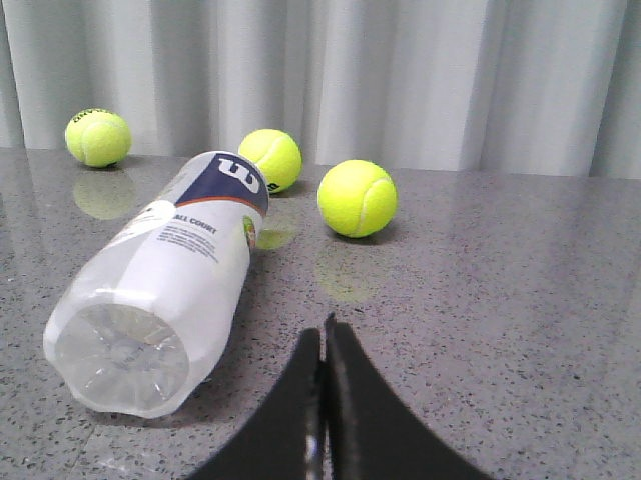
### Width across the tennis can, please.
7.4 cm

